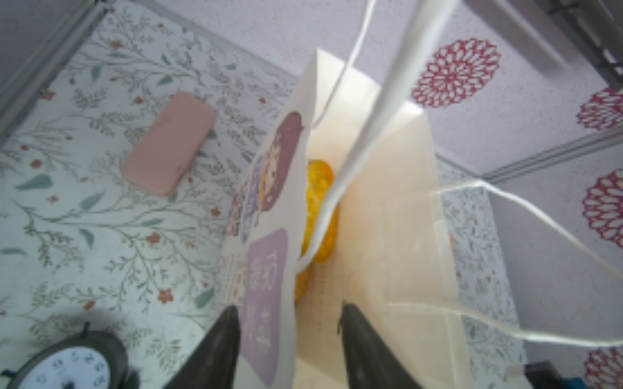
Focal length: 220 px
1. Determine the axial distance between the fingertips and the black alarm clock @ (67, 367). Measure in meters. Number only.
0.064
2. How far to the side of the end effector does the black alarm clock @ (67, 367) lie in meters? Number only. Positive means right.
-0.227
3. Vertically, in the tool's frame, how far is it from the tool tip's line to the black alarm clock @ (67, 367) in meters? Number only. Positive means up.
-0.160
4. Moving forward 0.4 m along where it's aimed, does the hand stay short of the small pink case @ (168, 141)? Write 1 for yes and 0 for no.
0
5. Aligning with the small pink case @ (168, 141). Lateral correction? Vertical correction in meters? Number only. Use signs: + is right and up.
[-0.182, +0.005]
